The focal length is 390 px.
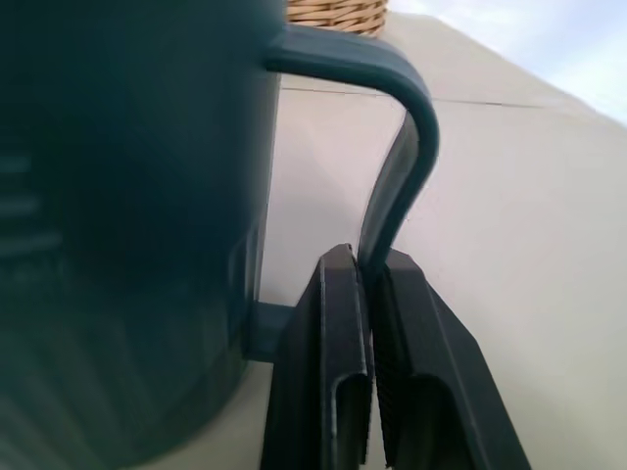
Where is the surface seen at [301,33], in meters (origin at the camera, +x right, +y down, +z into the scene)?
(-0.001, -0.032, 0.061)

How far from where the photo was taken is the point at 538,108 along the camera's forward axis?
0.323 m

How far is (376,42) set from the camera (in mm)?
64

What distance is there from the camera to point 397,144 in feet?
0.221

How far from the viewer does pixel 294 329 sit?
0.214 feet

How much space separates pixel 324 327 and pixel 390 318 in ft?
0.037

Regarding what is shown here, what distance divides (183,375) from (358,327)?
0.127 ft

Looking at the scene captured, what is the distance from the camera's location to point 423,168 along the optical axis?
0.206 ft

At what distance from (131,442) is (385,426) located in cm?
5.6

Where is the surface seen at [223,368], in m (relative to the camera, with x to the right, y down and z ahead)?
(-0.019, 0.029, 0.084)

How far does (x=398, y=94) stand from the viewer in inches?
2.34

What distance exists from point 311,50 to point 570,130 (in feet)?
1.043

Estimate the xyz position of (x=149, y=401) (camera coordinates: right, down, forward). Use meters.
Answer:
(-0.031, 0.033, 0.076)

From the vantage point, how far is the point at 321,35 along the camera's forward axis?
61 millimetres

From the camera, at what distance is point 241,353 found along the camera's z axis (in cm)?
8.8

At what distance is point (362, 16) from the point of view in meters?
0.350
